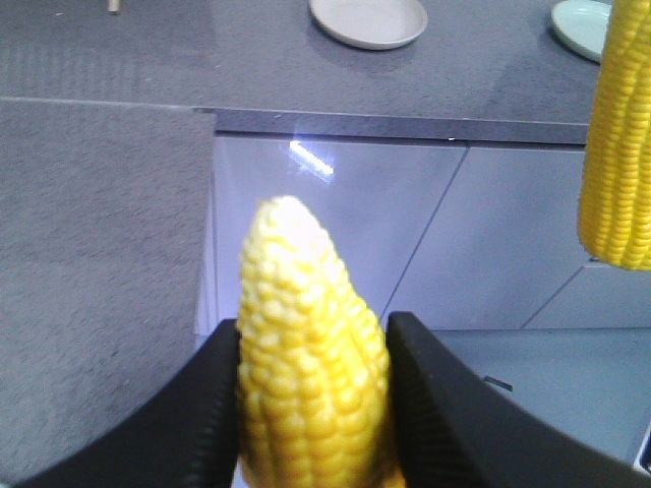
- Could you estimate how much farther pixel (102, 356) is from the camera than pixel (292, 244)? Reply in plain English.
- The extra depth of pixel (102, 356) over pixel (292, 244) is 370 millimetres.
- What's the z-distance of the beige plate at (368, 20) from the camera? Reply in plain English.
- From where the picture was taken, the beige plate at (368, 20) is about 921 millimetres away.
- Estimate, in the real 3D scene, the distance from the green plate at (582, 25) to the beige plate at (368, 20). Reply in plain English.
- Measured point to point, the green plate at (582, 25) and the beige plate at (368, 20) are 439 millimetres apart.
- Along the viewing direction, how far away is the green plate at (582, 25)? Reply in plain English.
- The scene depth at the green plate at (582, 25) is 1003 millimetres.
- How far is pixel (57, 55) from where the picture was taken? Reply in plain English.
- By my estimate, pixel (57, 55) is 743 millimetres from the camera.
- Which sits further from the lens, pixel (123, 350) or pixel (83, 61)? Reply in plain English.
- Of pixel (83, 61) and pixel (123, 350), the one farther from the camera is pixel (83, 61).
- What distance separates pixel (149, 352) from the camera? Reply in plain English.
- The camera sees pixel (149, 352) at a depth of 479 millimetres.
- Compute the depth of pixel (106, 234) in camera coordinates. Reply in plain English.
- The estimated depth of pixel (106, 234) from the camera is 575 millimetres.
